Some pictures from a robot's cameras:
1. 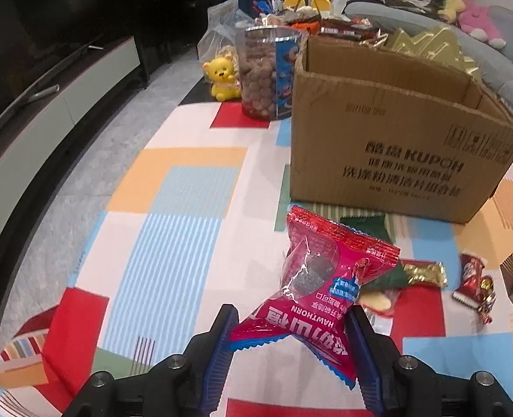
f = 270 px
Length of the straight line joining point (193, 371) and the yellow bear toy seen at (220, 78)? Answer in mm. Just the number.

478

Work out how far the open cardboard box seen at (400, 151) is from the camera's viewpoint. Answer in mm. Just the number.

219

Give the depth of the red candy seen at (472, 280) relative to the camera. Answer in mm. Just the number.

205

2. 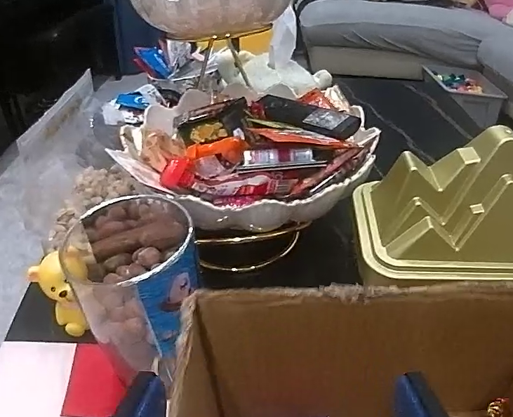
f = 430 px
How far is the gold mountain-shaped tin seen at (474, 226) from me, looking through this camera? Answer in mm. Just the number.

291

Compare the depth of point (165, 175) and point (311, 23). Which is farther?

point (311, 23)

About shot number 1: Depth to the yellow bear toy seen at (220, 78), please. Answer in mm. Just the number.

450

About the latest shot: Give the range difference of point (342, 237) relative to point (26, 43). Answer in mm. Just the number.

-1073

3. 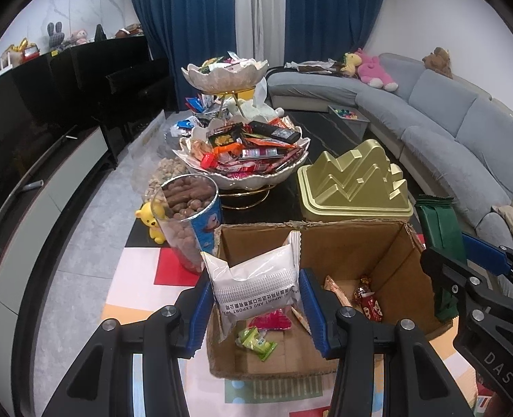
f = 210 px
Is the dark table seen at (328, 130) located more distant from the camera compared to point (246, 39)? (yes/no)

No.

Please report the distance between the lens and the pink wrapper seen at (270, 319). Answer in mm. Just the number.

248

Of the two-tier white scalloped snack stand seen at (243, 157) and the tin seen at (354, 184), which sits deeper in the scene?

two-tier white scalloped snack stand

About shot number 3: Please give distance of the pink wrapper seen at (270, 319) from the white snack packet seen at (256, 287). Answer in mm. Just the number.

189

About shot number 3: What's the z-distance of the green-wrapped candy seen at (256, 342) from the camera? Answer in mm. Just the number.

237

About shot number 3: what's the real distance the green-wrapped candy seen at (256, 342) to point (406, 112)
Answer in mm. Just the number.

1584

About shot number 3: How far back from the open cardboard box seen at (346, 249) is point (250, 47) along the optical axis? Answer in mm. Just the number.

1577

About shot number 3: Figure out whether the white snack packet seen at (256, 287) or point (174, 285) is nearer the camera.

white snack packet seen at (256, 287)

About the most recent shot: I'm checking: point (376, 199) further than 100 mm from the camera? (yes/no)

Yes.

